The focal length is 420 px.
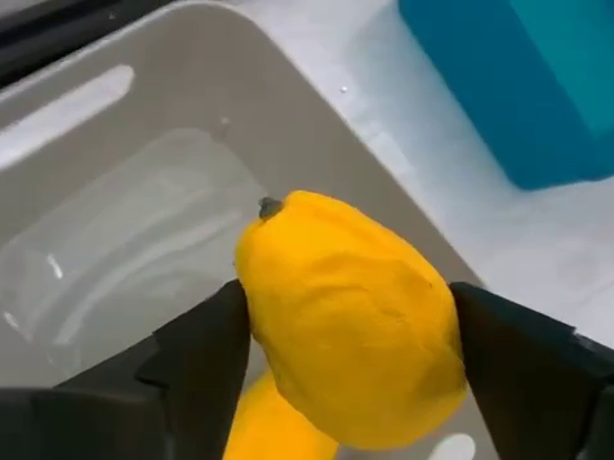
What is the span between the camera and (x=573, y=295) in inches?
11.38

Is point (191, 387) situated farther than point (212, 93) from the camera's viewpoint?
No

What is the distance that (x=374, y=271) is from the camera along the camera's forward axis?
0.090 metres

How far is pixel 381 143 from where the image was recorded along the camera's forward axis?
0.259 m

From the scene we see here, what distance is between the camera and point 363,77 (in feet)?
0.871

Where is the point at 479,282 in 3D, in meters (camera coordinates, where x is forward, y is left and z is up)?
(0.162, -0.067, -0.021)

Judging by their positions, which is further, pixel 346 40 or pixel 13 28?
pixel 346 40

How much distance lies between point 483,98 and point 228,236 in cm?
19.1

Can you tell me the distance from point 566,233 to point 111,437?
1.087 ft

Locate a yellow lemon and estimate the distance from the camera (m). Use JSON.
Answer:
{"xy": [347, 321], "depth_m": 0.087}

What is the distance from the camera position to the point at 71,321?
177mm

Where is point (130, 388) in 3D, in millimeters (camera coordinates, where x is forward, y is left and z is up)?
(56, 24, -21)

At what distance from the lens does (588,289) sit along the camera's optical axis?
0.971 ft

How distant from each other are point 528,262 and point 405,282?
230mm

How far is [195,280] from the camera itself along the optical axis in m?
0.199

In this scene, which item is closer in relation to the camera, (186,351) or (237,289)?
(186,351)

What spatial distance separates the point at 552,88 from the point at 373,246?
208mm

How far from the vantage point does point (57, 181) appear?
16.9 centimetres
